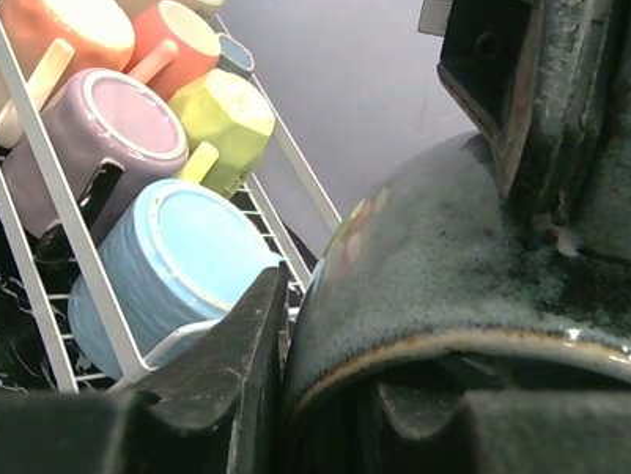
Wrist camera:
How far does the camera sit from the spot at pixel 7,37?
roughly 37.6 cm

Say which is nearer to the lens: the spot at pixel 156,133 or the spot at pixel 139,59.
the spot at pixel 156,133

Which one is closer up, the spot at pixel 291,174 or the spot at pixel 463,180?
the spot at pixel 463,180

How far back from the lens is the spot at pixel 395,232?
roughly 9.9 cm

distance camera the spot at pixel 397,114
roughly 65.4 cm

